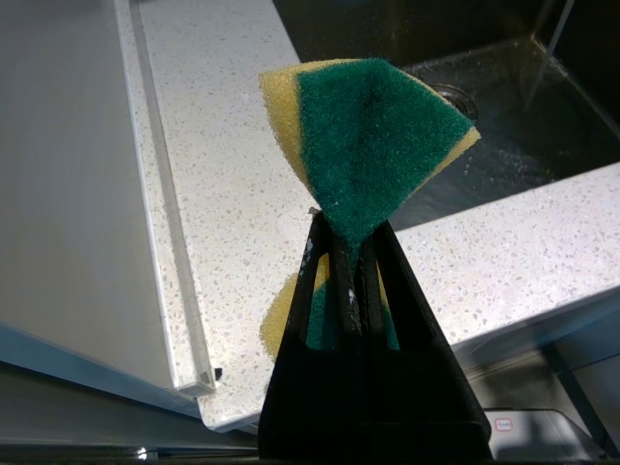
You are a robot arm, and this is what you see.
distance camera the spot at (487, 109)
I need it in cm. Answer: 71.8 cm
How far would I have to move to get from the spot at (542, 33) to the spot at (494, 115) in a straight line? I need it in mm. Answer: 200 mm
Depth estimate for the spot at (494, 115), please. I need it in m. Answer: 0.712 m
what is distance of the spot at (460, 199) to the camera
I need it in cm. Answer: 60.4 cm
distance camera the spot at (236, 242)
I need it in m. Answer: 0.352 m
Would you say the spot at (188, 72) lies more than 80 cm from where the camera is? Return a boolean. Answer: false
